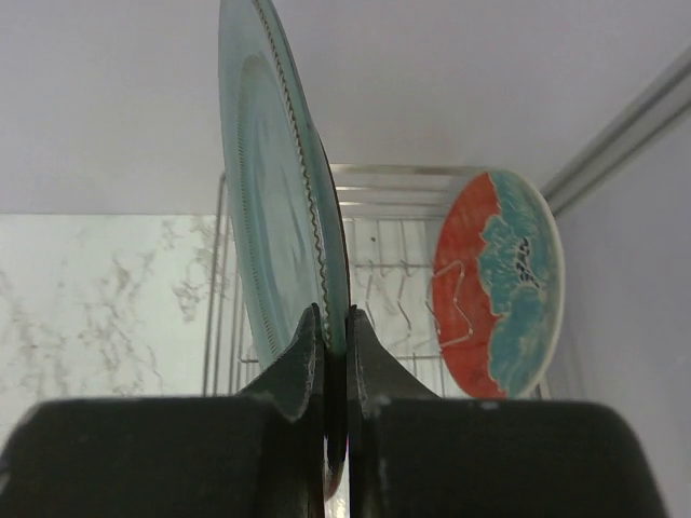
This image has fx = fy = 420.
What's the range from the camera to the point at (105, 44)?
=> 28.7 cm
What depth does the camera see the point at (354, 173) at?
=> 45.7 cm
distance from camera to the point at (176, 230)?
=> 52.7 cm
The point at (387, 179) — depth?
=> 47.5 cm
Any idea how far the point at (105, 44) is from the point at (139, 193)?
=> 21.9 cm
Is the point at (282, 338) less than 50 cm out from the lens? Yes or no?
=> yes
